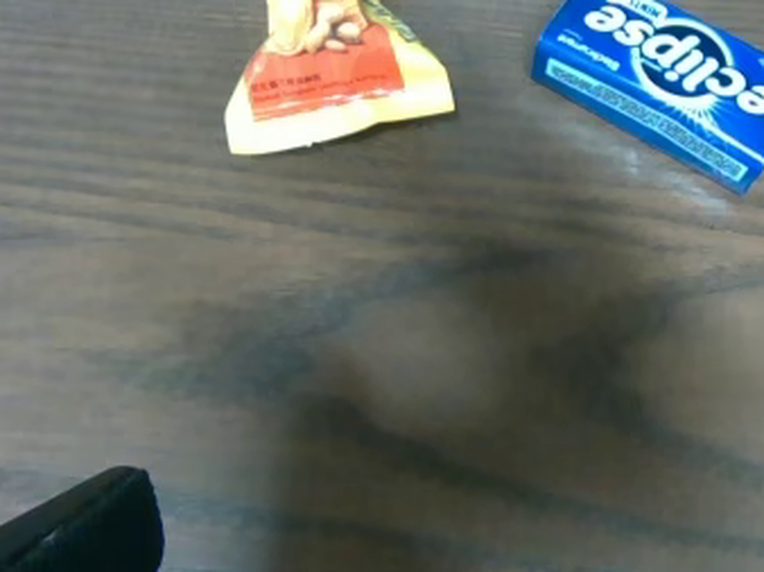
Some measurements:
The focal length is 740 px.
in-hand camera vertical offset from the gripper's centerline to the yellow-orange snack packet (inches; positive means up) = 1.0
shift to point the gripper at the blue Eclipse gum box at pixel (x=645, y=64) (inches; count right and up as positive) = 1.8, 1.0
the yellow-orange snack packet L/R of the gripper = left
